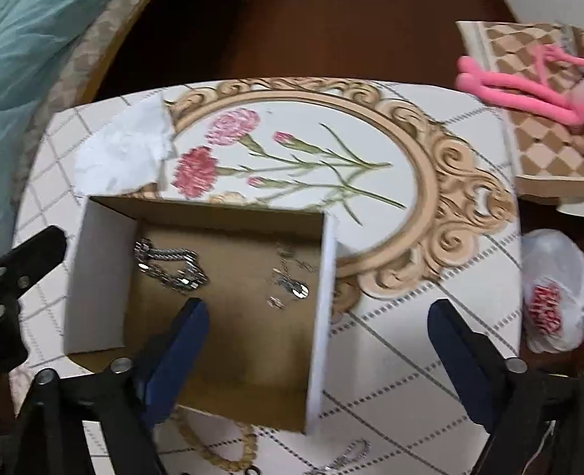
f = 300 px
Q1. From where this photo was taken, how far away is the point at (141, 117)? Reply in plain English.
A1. The distance from the camera to the point at (141, 117) is 25.8cm.

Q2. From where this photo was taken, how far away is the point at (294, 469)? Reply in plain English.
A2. The distance from the camera to the point at (294, 469) is 19.0cm.

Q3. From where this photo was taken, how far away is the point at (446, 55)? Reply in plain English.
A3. The distance from the camera to the point at (446, 55) is 74.0cm.

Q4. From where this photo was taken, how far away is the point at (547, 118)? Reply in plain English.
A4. The distance from the camera to the point at (547, 118) is 42.6cm.

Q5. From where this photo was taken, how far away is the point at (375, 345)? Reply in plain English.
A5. The distance from the camera to the point at (375, 345) is 20.3cm.

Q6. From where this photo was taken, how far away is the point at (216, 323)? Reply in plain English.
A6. The distance from the camera to the point at (216, 323) is 22.1cm.

